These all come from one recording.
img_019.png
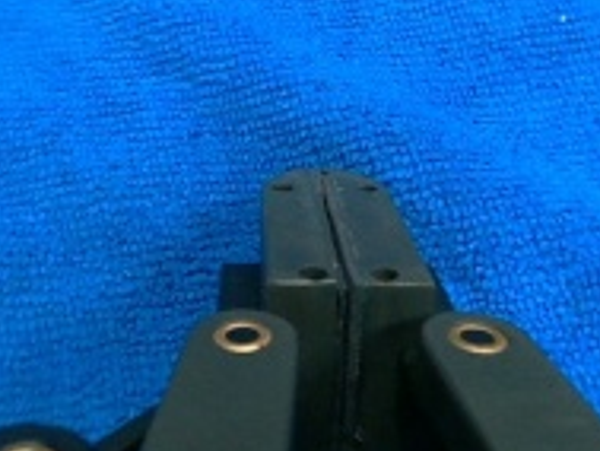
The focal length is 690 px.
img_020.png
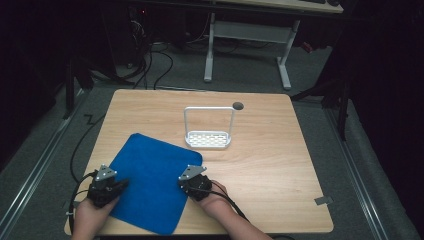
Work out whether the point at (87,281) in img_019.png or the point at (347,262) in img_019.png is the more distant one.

Looks like the point at (87,281) in img_019.png.

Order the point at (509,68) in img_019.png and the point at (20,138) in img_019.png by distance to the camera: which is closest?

The point at (20,138) in img_019.png is closer.

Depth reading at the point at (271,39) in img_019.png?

Roughly 152 mm.

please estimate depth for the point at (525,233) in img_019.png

The depth is 133 mm.

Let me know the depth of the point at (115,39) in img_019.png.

150 mm.

